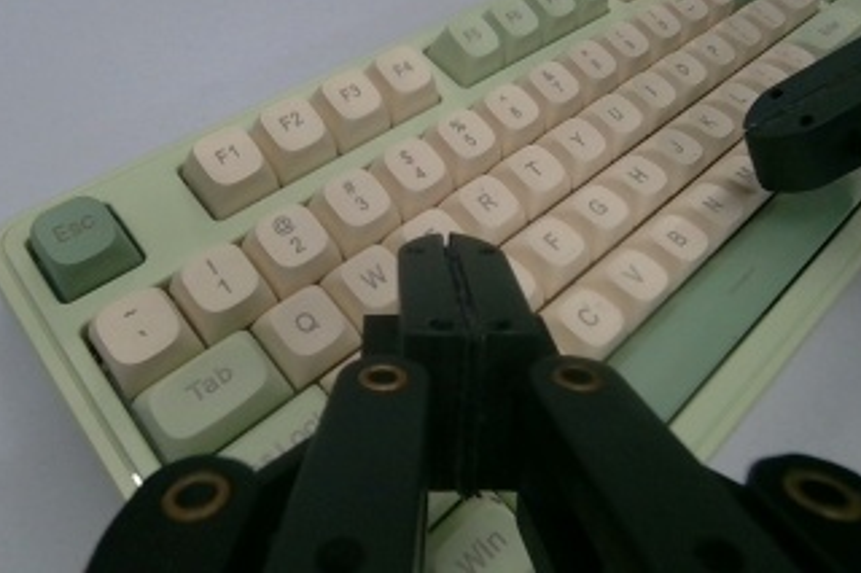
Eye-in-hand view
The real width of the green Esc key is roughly 1.8 cm.
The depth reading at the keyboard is 16.6 cm.
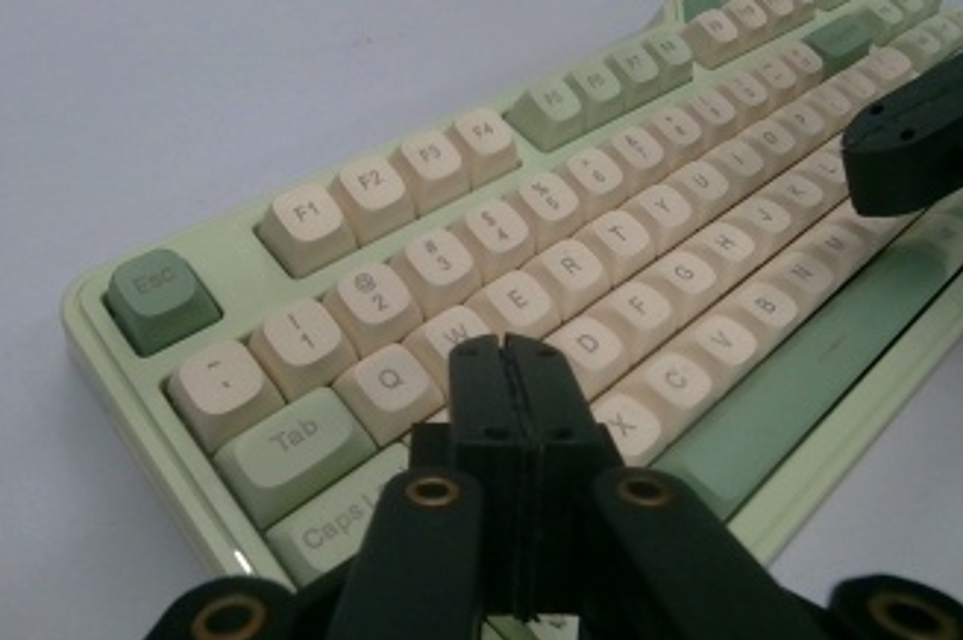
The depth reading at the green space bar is 13.8 cm.
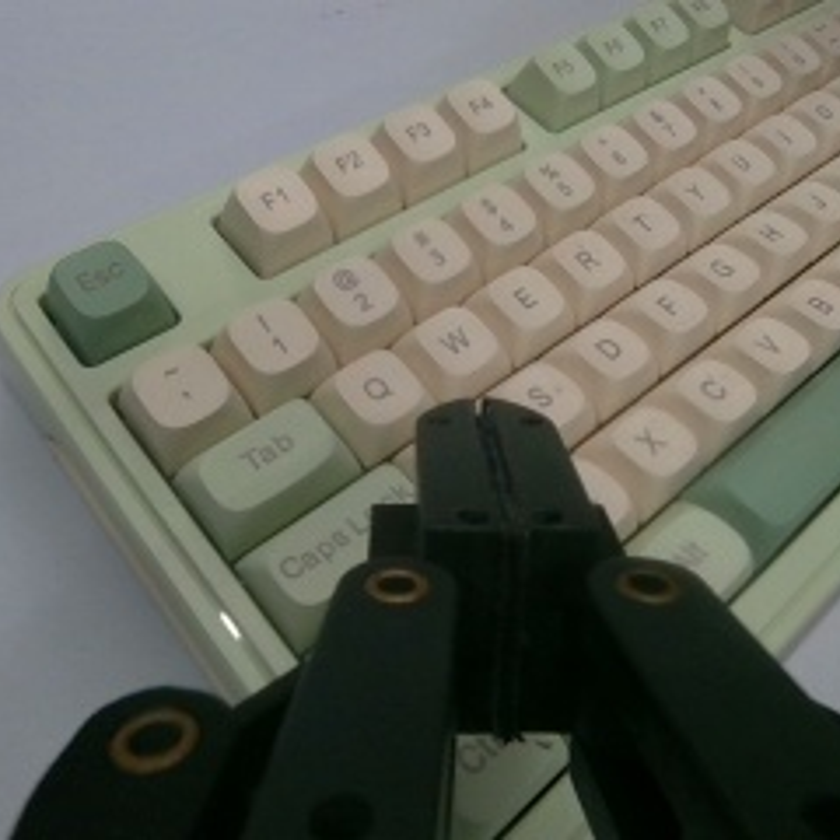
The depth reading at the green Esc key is 13.5 cm.
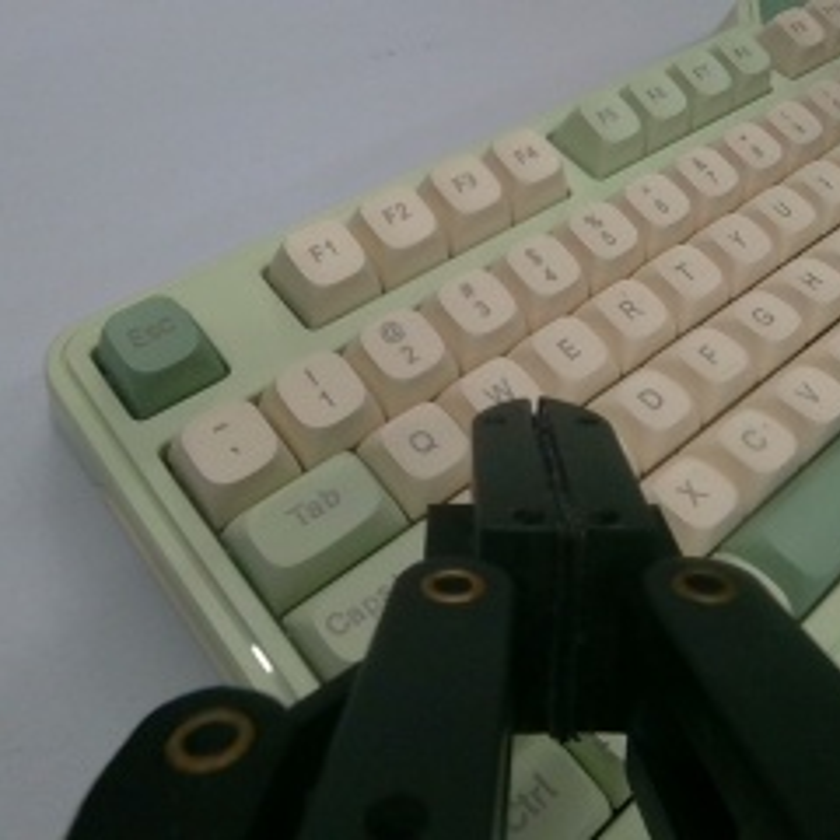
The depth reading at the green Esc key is 13.8 cm.
